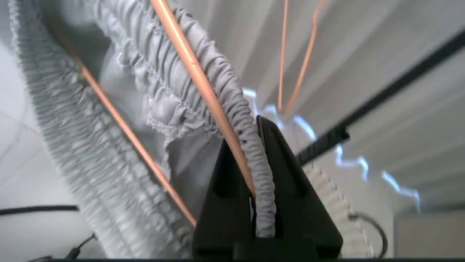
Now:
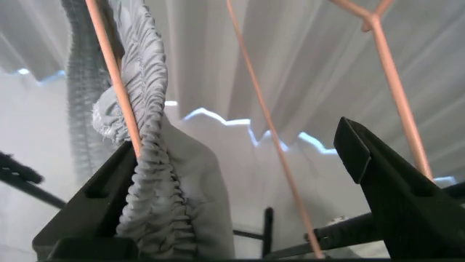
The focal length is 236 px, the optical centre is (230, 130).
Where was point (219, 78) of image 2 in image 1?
[241, 43]
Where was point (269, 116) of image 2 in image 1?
[275, 89]
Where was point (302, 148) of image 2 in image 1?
[295, 131]
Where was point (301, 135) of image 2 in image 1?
[296, 119]
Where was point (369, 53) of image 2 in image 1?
[370, 47]
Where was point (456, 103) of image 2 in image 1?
[431, 110]
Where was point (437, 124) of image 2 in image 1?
[413, 128]
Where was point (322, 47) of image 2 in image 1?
[334, 33]
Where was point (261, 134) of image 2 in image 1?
[261, 107]
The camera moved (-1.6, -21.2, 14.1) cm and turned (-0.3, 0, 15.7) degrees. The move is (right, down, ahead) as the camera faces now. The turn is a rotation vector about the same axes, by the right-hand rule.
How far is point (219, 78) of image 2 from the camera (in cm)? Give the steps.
Match in image 1: (241, 43)
Lens distortion: small
Without the rotation = (241, 43) rotated by (0.3, 0, -15.7) degrees = (217, 42)
Disparity in y = 42 − 78 = -36 px
Pixels from centre = 42 − 130 = -88 px
Depth = (focal length × move down − pixels from centre × move ahead) / disparity = (236 × (-21.2) − (-88) × 14.1) / (-36) = (-5003.2 − (-1240.8)) / (-36) = -3762.4 / (-36) = 104.5 cm
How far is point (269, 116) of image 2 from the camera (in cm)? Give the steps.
Match in image 1: (275, 89)
Lens distortion: small
Without the rotation = (275, 89) rotated by (0.3, 0, -15.7) degrees = (262, 77)
Disparity in y = 77 − 116 = -39 px
Pixels from centre = 77 − 130 = -53 px
Depth = (focal length × move down − pixels from centre × move ahead) / disparity = (236 × (-21.2) − (-53) × 14.1) / (-39) = (-5003.2 − (-747.3)) / (-39) = -4255.9 / (-39) = 109.1 cm
